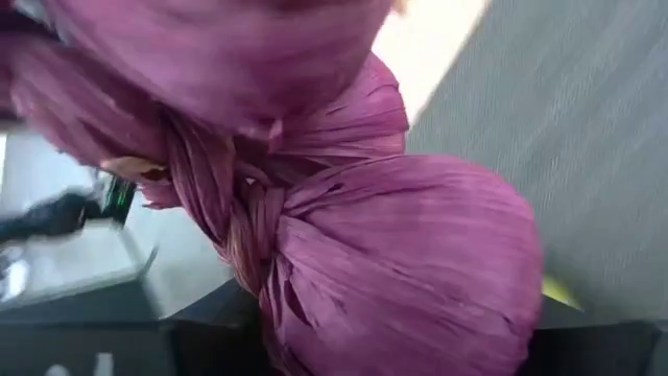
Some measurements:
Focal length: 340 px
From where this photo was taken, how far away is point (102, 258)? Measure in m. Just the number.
2.5

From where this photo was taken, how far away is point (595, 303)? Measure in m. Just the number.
0.3

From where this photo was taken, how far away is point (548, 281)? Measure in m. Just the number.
0.3

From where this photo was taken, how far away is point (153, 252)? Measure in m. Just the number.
2.3

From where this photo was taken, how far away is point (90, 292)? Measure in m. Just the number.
2.1

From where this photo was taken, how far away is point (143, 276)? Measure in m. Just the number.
2.4

